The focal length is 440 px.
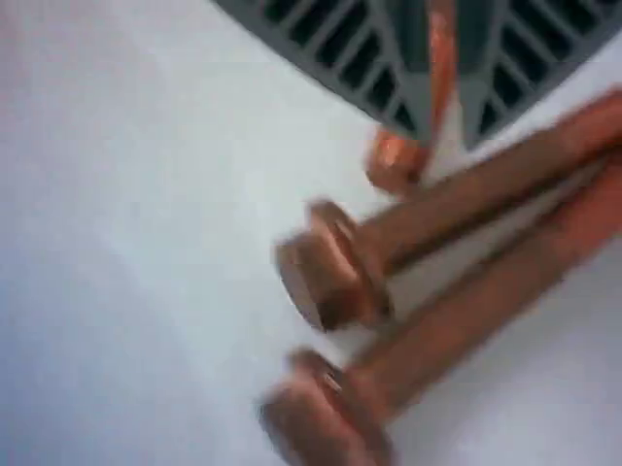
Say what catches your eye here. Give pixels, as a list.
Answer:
- held bolt (394, 160)

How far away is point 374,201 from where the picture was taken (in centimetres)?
17.9
